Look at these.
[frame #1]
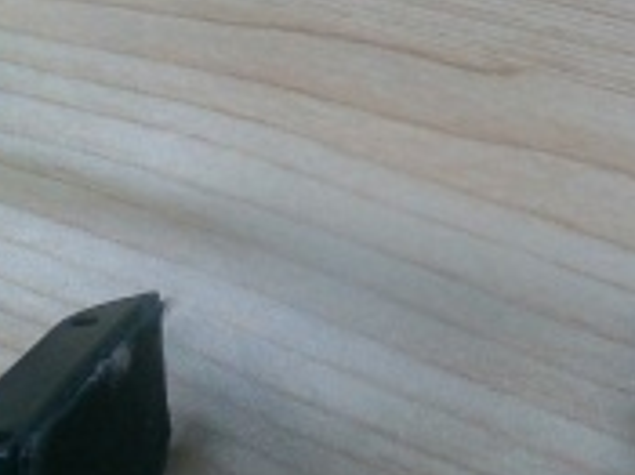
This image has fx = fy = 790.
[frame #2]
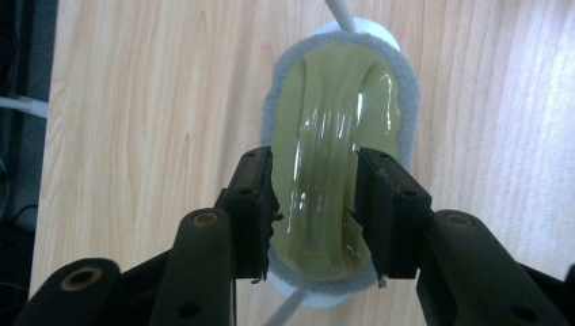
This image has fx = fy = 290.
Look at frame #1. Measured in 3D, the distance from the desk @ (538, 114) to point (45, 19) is eighty-eight millimetres.
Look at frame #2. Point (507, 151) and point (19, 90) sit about two thousand three millimetres from each other.
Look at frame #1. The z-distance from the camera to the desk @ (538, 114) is one hundred twenty-nine millimetres.
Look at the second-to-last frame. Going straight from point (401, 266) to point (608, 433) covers thirty-seven millimetres.
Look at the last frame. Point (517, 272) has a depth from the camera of fifty-four millimetres.
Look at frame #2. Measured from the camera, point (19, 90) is one thousand four hundred seventy-three millimetres away.
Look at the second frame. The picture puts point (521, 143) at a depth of one hundred fifty-two millimetres.
